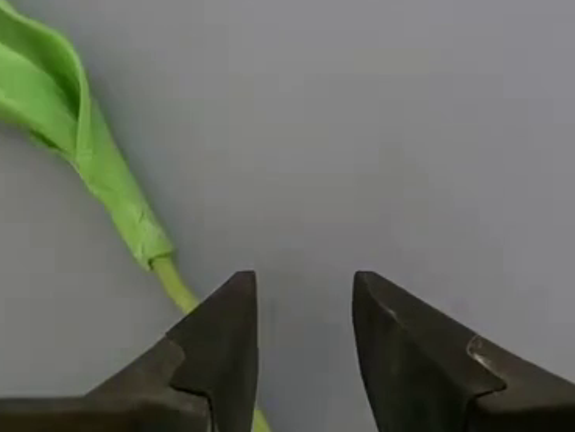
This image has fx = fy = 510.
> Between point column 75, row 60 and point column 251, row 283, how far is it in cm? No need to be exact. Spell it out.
six centimetres
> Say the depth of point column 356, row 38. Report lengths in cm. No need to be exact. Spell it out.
thirteen centimetres
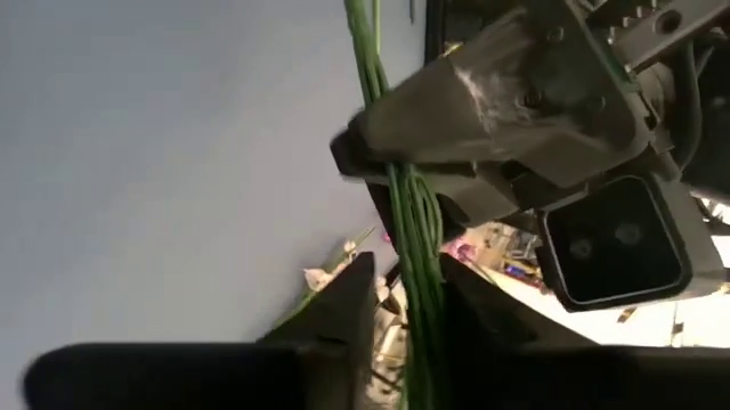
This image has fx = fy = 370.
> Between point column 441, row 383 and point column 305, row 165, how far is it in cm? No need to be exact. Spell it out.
twenty-seven centimetres
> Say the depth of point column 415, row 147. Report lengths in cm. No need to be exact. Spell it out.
nine centimetres
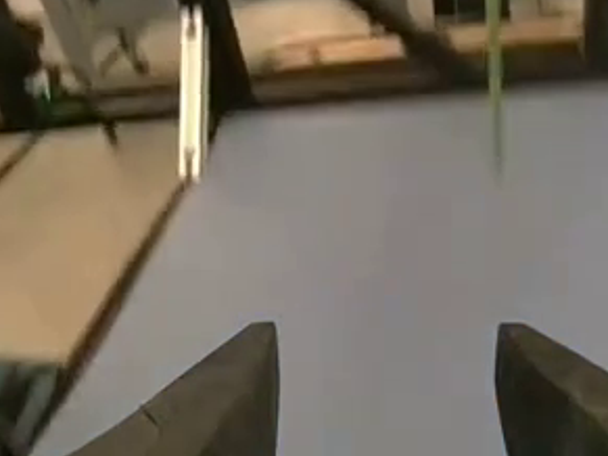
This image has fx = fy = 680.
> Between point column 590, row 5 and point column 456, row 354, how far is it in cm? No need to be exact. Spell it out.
thirty-seven centimetres
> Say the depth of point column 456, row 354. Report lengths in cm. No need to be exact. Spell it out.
thirty-seven centimetres
